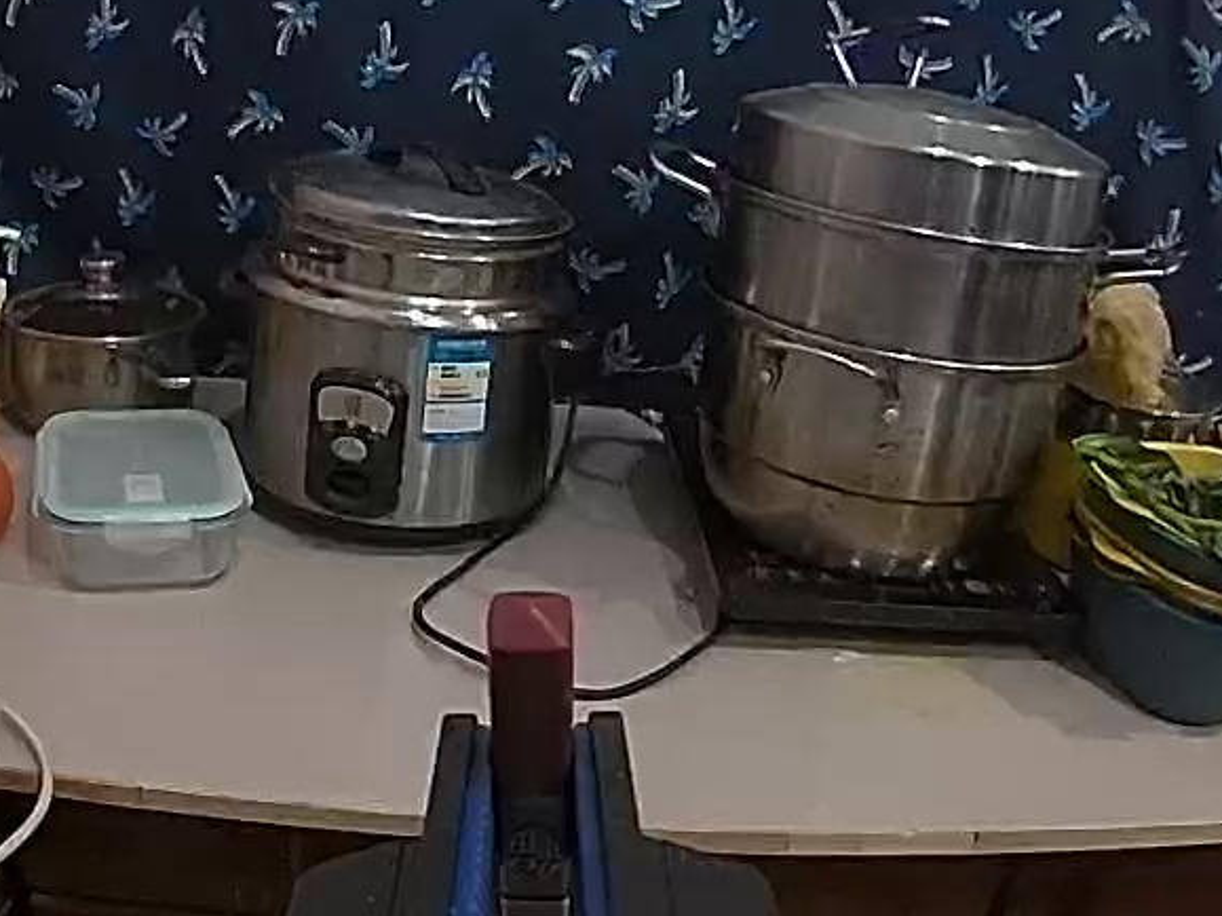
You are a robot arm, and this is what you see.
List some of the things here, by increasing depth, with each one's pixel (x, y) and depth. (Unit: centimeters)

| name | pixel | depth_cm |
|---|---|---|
| stainless steel steamer pot | [900, 277] | 83.0 |
| clear plastic container | [138, 497] | 85.6 |
| silver rice cooker | [412, 326] | 91.0 |

